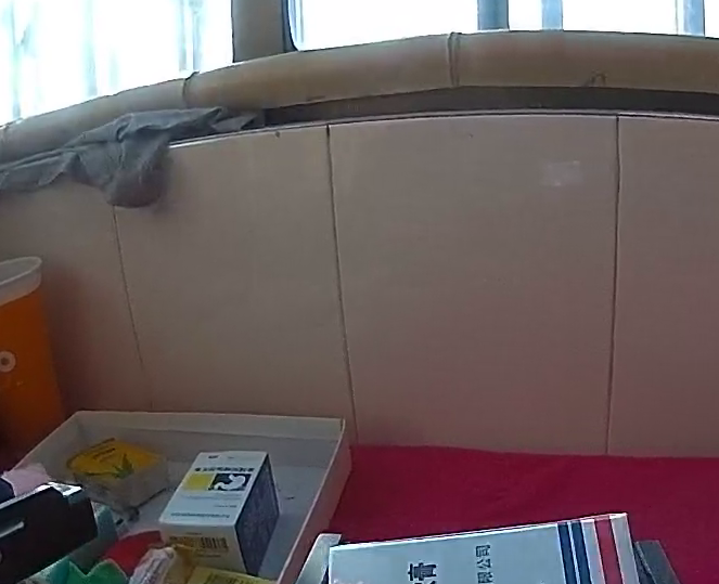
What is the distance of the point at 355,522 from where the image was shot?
16.84 inches

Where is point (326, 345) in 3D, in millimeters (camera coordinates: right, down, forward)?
(-25, 40, 515)

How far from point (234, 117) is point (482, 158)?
0.20 metres

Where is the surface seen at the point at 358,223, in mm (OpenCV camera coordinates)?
(-1, -49, 482)

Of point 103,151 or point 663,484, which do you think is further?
point 103,151

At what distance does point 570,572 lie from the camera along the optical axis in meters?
0.09

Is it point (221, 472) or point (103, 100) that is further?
point (103, 100)

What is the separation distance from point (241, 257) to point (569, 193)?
0.816 feet

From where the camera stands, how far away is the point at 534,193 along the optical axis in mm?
439

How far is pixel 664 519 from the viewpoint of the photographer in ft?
1.25

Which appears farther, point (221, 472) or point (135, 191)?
point (135, 191)

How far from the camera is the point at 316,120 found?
0.50 metres

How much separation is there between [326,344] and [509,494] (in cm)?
17.9

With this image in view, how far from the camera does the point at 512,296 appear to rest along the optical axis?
0.46m

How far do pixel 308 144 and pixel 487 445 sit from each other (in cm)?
26.3

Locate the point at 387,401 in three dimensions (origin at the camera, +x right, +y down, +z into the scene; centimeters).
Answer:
(2.1, 8.4, 51.2)

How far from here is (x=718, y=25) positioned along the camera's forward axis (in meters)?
0.56

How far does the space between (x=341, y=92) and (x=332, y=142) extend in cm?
4.9

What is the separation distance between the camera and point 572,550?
8.9 cm

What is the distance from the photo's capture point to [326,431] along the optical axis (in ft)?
1.60

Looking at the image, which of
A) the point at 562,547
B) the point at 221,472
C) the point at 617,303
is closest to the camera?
the point at 562,547

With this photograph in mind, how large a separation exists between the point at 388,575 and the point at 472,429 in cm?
41.6

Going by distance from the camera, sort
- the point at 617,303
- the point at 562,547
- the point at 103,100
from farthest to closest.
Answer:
1. the point at 103,100
2. the point at 617,303
3. the point at 562,547
